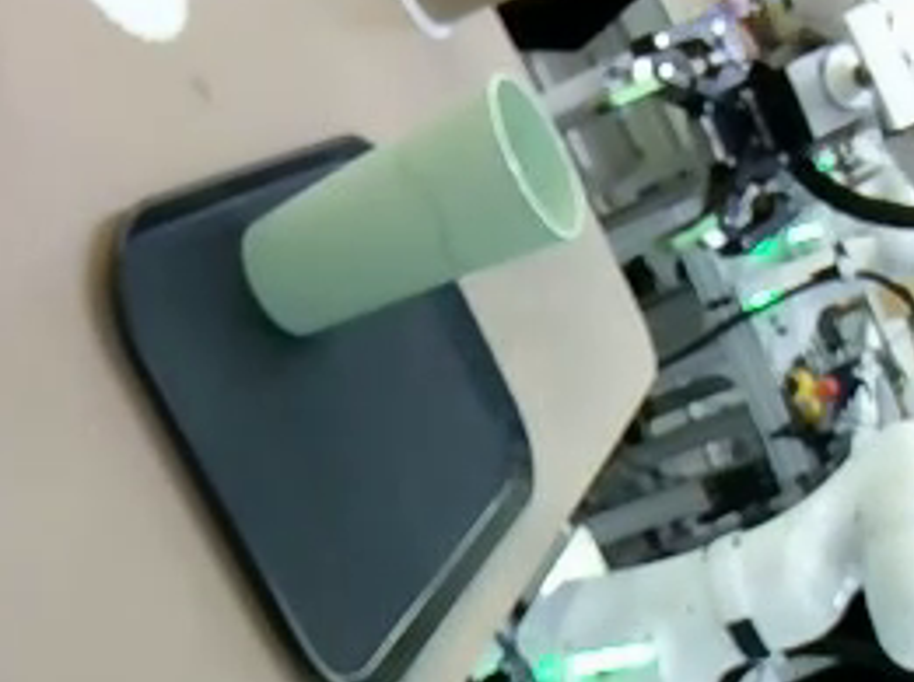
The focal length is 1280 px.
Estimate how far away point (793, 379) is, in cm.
242.3
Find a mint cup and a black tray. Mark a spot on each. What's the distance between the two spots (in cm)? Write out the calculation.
Mint cup: pixel (467, 194), depth ≈ 57.0 cm
Black tray: pixel (358, 452), depth ≈ 68.2 cm
Gap across the image ≈ 12.6 cm
Depth gap = 68.2 − 57.0 = 11.2 cm
Distance = √(gap across the image² + depth gap²) = √(12.6² + 11.2²) = 16.9 cm
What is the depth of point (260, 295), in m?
0.636
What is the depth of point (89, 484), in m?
0.497
